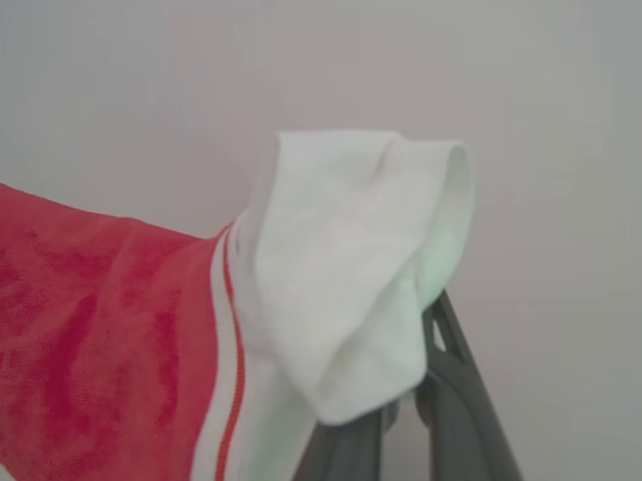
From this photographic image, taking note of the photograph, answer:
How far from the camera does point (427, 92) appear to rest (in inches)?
11.48

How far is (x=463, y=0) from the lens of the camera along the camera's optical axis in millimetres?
249

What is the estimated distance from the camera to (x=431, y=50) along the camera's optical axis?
0.907 ft

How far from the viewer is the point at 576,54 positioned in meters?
0.245

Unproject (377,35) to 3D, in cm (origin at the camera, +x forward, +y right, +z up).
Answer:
(28.8, 3.7, 13.6)

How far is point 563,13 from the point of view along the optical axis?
0.766ft

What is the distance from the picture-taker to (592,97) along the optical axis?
257 mm

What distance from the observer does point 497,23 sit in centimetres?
25.0

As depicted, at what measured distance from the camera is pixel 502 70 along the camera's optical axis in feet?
0.875

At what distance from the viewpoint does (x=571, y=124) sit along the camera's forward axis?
271 millimetres

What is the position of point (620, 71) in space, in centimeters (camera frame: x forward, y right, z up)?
(24.2, 18.2, 10.3)

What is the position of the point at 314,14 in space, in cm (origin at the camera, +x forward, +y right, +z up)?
(30.5, -0.4, 15.5)
